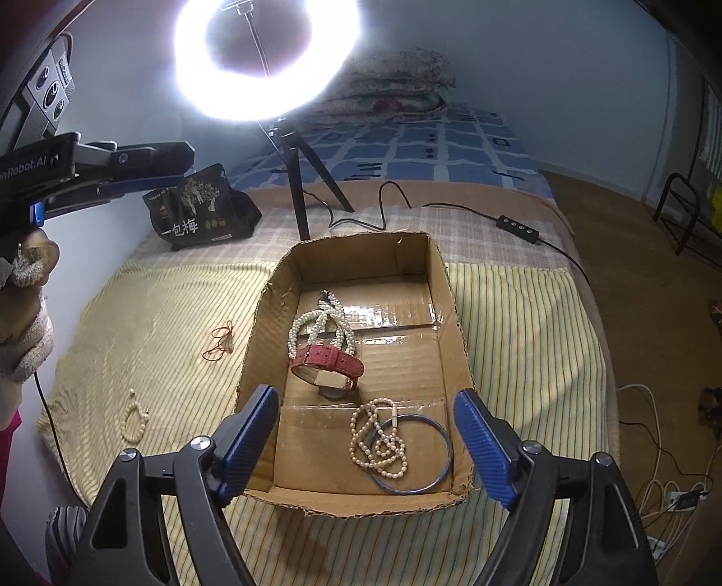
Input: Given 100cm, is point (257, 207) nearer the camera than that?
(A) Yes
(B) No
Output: (A)
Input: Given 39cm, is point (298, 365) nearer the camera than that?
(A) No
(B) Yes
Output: (B)
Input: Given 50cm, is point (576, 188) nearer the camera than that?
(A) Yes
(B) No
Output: (B)
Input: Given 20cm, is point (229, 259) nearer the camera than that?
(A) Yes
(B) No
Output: (B)
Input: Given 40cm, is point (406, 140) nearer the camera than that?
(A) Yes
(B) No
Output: (B)
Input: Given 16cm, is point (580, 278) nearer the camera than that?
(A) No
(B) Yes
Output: (A)
